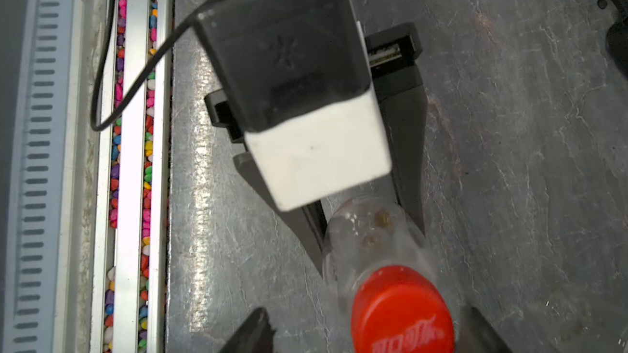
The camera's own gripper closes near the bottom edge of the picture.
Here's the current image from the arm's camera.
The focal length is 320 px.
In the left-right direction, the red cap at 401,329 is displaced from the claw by 1.0 cm to the right.
